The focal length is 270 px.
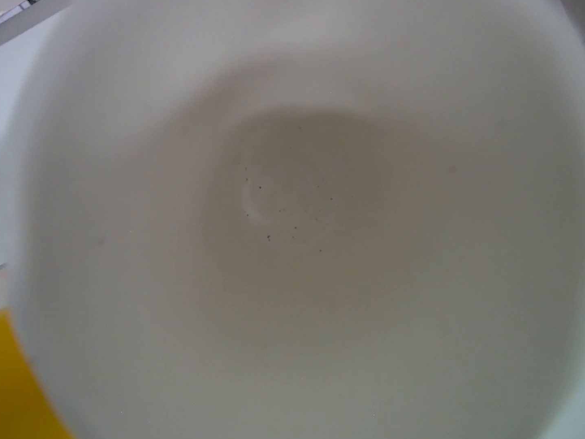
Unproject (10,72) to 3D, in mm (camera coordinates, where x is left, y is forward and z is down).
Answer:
(192, 172, -93)

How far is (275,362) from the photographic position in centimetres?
8.3

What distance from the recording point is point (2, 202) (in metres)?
0.173

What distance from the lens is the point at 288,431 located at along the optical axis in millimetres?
70

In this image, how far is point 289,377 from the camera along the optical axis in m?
0.081

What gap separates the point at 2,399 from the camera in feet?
0.323

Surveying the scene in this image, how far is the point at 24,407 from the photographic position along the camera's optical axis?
103 mm

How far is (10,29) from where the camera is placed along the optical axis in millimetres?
182

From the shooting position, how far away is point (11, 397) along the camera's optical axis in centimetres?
10.1

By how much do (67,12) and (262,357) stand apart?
23.6 centimetres

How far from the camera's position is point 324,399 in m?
0.078

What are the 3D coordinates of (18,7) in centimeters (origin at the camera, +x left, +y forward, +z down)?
(20.4, 18.7, -14.7)

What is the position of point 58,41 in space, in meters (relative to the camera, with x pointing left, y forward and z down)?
(0.157, 0.170, -0.111)
